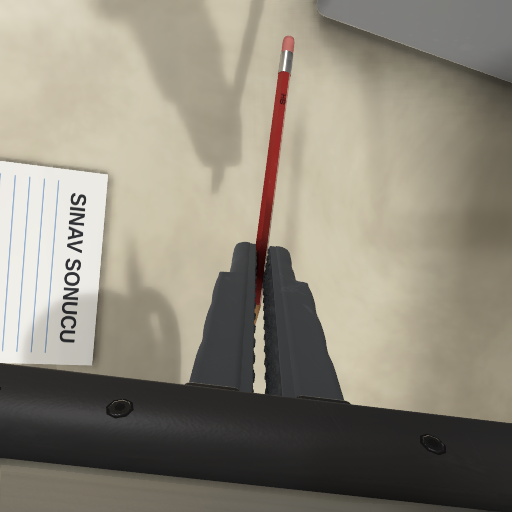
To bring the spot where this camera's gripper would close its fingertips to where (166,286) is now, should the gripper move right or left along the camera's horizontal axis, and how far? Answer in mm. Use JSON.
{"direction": "left", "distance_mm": 64}

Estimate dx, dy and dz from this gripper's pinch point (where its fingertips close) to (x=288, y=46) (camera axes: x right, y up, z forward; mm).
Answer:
(17, 128, 12)

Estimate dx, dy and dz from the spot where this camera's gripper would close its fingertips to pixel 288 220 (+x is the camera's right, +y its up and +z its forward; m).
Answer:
(0.022, 0.031, 0.066)

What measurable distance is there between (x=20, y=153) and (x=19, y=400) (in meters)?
0.219

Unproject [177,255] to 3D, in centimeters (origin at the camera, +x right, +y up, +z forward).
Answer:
(-5.4, 0.0, 26.0)

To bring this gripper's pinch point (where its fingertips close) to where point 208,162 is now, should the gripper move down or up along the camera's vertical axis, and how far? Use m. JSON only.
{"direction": "up", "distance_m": 0.069}

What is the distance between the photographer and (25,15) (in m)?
0.232

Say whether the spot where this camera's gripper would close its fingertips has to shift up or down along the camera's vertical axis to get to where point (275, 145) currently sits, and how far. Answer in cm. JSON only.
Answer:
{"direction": "up", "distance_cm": 6.8}

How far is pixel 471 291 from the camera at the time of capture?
0.309 metres

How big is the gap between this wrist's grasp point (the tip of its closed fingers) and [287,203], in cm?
8.0

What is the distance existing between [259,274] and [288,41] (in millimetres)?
138

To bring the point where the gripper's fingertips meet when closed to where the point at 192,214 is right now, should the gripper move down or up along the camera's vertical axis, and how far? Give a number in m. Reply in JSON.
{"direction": "up", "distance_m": 0.034}

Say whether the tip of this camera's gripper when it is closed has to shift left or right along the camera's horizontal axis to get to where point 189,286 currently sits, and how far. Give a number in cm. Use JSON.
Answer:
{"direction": "left", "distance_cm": 4.9}

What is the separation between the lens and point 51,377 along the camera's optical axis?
73mm

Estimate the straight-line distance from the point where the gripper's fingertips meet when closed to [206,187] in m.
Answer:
0.083

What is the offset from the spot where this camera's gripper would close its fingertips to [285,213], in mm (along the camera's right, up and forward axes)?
(19, 36, 65)

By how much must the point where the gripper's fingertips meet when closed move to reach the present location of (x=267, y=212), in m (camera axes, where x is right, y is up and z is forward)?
(0.004, 0.029, 0.002)

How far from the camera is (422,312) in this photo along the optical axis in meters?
0.301

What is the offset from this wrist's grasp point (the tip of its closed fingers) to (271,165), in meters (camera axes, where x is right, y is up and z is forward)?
(0.007, 0.056, 0.004)
